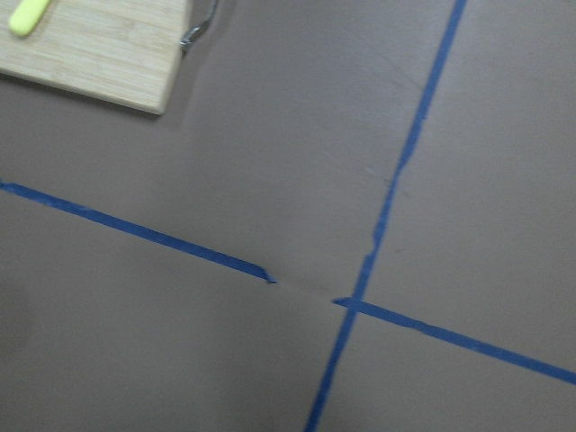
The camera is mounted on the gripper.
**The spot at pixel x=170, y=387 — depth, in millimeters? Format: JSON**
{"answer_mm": 370}

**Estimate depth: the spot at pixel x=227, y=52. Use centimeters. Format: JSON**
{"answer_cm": 38.7}

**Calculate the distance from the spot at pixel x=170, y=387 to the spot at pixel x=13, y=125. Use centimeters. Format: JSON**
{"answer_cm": 28.3}

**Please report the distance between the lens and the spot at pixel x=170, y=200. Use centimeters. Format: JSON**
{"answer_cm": 38.0}

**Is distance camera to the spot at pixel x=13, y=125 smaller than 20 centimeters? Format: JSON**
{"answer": false}

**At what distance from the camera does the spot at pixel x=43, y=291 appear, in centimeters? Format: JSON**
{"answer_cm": 37.8}

